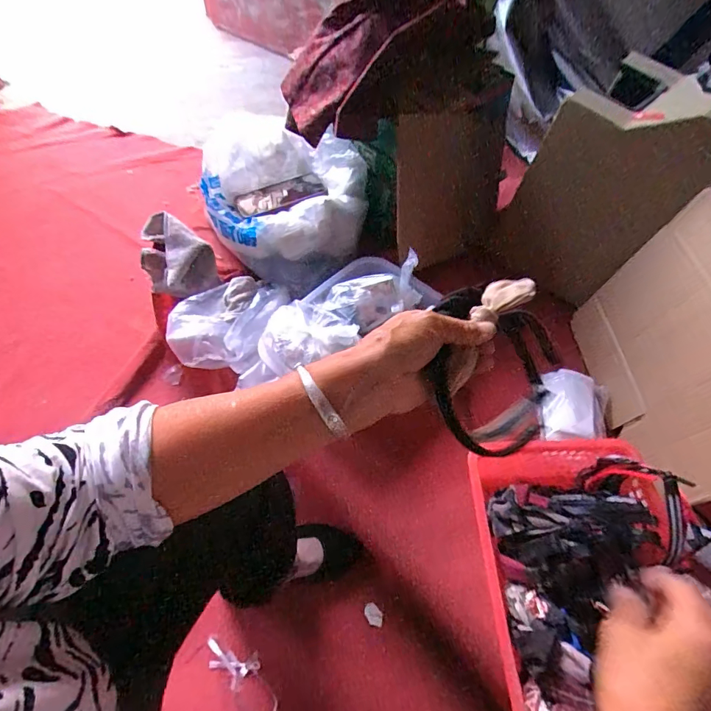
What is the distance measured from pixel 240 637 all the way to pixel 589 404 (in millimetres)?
650

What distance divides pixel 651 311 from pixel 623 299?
5.7 cm

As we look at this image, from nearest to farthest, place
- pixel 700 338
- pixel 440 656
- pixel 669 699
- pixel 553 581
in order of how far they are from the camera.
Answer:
pixel 669 699, pixel 553 581, pixel 700 338, pixel 440 656

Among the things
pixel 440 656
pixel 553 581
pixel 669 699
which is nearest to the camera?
pixel 669 699

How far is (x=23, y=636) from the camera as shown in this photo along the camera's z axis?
0.732ft

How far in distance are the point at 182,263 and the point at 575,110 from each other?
2.265 feet

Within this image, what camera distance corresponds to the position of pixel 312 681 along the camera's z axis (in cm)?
62.9

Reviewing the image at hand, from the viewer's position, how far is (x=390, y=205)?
77.9 cm

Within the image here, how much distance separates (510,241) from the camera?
0.87 metres

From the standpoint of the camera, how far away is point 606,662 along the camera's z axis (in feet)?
0.84

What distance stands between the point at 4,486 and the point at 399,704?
64.9 centimetres

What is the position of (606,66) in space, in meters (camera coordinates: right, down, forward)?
(0.546, -0.627, 0.910)

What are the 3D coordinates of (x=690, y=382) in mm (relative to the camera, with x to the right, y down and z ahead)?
(453, 36, 567)

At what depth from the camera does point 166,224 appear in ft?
2.38

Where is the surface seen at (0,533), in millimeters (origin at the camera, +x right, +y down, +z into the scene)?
(-180, 90, 212)

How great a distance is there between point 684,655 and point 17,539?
0.38 meters

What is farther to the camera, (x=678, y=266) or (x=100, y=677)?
(x=678, y=266)

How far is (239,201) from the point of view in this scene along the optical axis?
81.3 centimetres

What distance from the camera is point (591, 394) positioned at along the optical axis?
67.6 cm

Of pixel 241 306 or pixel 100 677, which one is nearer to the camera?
pixel 100 677

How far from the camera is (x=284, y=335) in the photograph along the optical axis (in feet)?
1.96

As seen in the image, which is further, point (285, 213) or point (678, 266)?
point (285, 213)

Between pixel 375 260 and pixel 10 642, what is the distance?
660 mm
